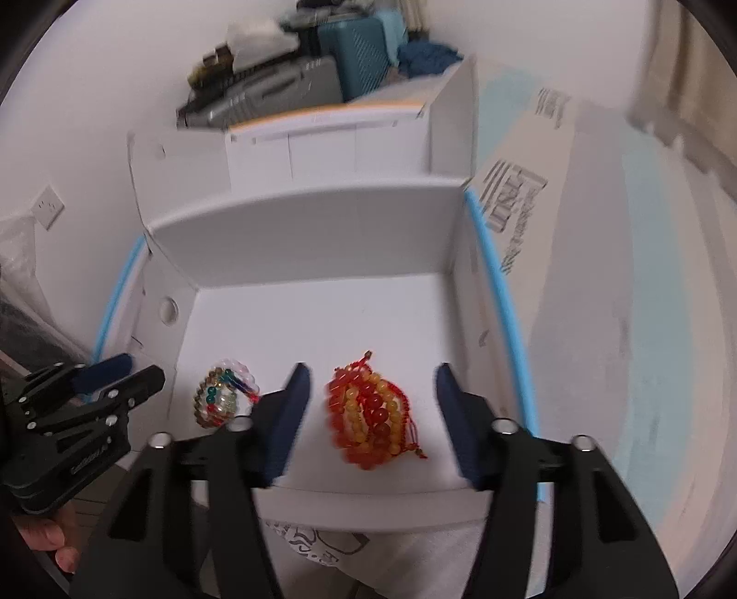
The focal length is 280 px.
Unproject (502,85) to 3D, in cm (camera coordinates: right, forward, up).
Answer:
(39.8, 64.3, 68.4)

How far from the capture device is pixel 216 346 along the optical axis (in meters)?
0.28

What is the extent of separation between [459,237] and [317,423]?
0.21m

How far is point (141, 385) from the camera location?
122mm

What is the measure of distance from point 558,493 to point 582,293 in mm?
309

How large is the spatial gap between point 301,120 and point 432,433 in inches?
18.03

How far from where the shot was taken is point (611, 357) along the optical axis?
0.23 meters

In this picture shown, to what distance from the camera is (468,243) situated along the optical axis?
0.22m

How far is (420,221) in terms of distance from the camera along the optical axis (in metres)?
0.25

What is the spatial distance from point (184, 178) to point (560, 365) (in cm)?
50.4

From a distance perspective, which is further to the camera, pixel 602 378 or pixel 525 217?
pixel 525 217

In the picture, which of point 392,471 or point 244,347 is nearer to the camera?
point 392,471

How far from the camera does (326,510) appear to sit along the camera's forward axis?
133 mm

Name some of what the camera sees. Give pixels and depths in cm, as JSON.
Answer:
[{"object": "printed cardboard sheet", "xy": [521, 198], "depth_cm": 38.3}]

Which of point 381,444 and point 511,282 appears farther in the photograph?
point 511,282

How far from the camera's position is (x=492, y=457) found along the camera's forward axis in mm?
67

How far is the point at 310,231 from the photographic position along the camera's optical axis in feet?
0.84

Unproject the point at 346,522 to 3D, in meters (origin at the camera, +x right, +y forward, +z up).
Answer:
(-0.015, 0.107, -0.108)
